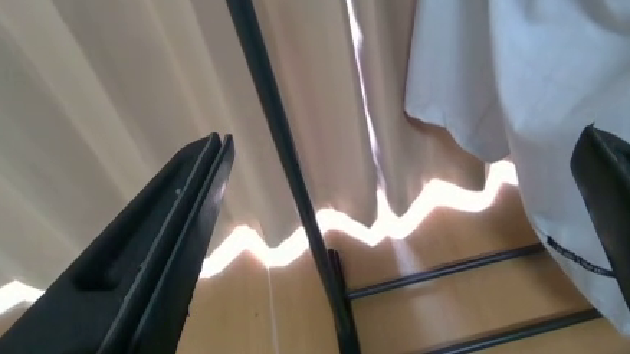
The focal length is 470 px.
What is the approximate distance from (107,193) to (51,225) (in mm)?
121

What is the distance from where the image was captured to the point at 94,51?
2.067 ft

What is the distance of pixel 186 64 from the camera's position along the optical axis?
2.178ft

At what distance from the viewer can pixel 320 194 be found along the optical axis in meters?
0.91

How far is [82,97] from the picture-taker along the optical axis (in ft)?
2.21

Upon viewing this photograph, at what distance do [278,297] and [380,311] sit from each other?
20.7cm

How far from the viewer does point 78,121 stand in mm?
698

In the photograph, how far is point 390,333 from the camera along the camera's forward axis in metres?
0.85

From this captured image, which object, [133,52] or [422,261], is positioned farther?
[422,261]

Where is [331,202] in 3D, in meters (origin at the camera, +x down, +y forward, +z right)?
(0.048, 0.919, 0.035)

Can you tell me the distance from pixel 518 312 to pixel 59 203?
80.9 centimetres

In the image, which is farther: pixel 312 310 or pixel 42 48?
pixel 312 310

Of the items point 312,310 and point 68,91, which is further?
point 312,310

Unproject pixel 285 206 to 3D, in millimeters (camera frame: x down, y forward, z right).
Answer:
(57, 928, -55)

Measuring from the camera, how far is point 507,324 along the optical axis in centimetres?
81.1

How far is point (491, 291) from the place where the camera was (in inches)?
33.64

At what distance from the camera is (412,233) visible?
38.24 inches

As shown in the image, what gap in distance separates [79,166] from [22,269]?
27.7 centimetres

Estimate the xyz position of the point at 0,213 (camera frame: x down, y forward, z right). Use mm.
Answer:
(57, 790, -491)

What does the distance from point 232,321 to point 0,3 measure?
632 millimetres

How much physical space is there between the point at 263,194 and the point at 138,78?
30.9cm
